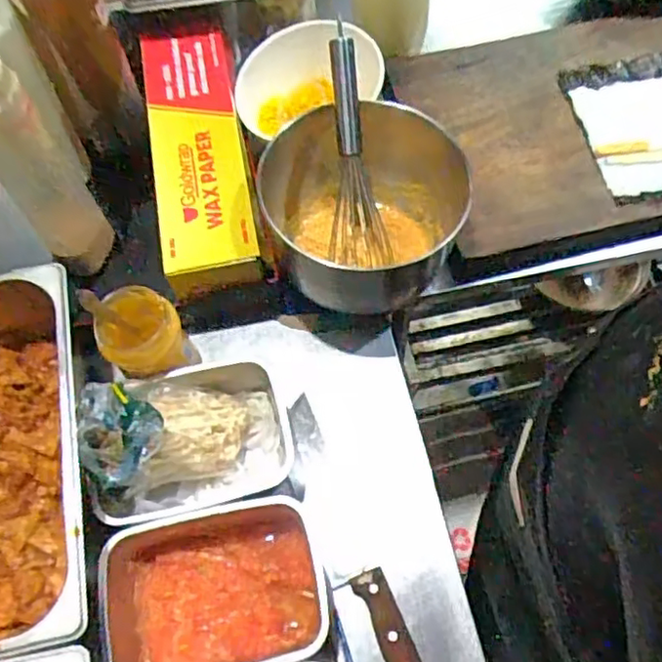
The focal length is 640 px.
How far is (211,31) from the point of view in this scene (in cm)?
76.0

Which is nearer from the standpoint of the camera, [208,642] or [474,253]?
[208,642]

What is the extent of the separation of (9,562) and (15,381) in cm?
17.2

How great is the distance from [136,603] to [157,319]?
262 millimetres

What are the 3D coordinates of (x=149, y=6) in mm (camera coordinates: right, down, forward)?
(-206, -369, 729)

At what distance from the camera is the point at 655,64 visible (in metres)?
0.791

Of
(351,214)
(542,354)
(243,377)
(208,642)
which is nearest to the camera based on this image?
(208,642)

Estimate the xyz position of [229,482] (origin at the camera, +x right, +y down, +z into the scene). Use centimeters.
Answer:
(-10.1, 15.1, 63.9)

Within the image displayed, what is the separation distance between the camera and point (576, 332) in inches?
52.43

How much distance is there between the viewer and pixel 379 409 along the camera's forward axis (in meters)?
0.678

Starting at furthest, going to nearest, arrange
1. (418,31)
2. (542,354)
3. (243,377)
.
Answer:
1. (542,354)
2. (418,31)
3. (243,377)

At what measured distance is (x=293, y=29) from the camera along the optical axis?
2.429 ft

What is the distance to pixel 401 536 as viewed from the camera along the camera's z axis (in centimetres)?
61.8

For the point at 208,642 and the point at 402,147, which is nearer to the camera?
the point at 208,642

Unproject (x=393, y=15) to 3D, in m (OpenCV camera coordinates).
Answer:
(0.105, -0.535, 1.086)

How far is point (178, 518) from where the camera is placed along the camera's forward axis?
0.559m

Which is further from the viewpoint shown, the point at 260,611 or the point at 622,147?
the point at 622,147

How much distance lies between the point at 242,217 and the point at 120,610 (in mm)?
389

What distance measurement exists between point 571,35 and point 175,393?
2.177 ft

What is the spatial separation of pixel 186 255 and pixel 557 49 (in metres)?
0.543

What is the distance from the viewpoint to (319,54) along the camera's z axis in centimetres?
77.7

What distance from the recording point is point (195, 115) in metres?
0.708

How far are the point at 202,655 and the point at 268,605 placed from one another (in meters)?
0.069
